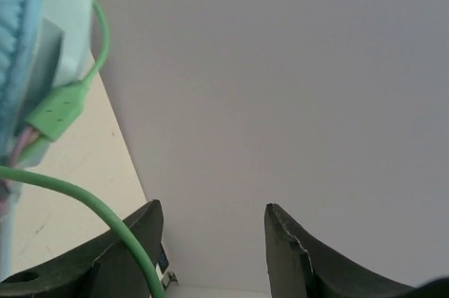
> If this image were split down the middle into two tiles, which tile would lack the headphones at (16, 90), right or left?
right
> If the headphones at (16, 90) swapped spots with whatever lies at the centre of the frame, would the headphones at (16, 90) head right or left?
right
